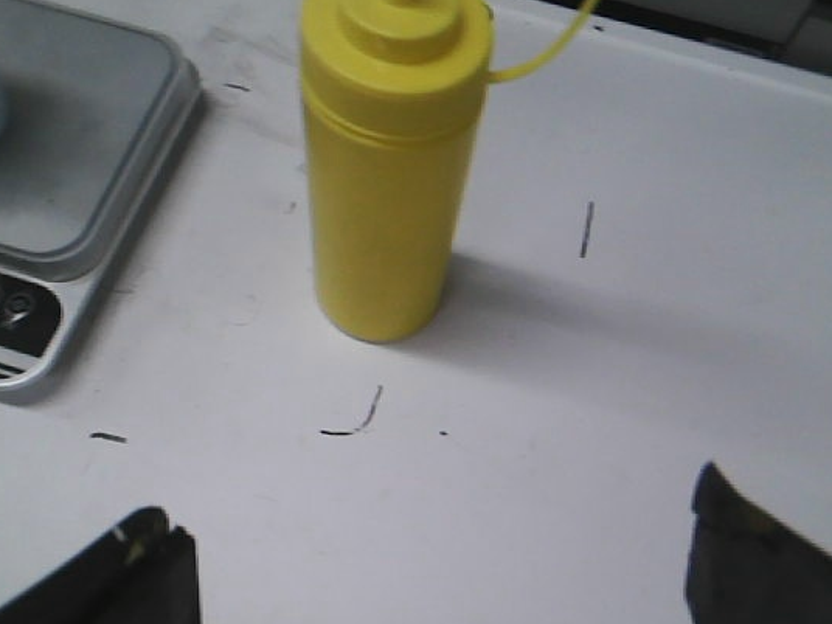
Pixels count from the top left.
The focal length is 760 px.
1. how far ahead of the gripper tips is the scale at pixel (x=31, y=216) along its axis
~238 millimeters
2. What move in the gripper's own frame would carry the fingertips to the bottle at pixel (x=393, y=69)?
13 millimeters left, 68 millimeters up, 145 millimeters forward
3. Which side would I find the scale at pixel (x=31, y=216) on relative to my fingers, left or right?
left
